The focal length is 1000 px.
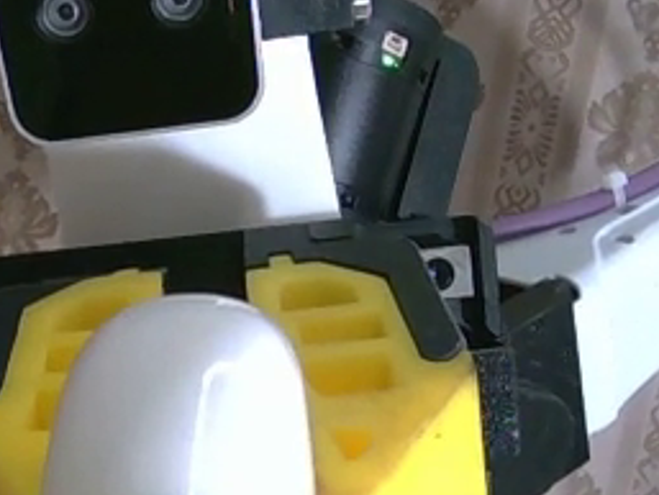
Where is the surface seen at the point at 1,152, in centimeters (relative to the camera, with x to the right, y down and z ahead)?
(-23.7, -6.9, 70.1)

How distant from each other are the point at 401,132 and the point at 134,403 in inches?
7.71

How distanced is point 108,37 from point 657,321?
23.9cm

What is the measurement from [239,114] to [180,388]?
9.8 cm

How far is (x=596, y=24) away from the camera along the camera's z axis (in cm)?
73.1

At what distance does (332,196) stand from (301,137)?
0.014m

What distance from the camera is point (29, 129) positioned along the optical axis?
16.2 cm

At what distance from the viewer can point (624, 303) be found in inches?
12.90

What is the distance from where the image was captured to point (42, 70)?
0.158 metres

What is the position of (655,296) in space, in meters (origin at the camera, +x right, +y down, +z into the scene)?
(0.103, 0.016, 0.340)

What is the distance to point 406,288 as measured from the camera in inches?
5.50

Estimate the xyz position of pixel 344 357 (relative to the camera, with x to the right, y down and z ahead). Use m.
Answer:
(0.002, 0.013, 0.122)

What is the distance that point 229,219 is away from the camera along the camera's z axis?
0.597 ft

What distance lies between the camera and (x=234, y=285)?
15.7 centimetres

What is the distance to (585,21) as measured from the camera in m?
0.730

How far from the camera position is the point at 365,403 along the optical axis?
0.366 ft

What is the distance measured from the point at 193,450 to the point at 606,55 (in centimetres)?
70.7
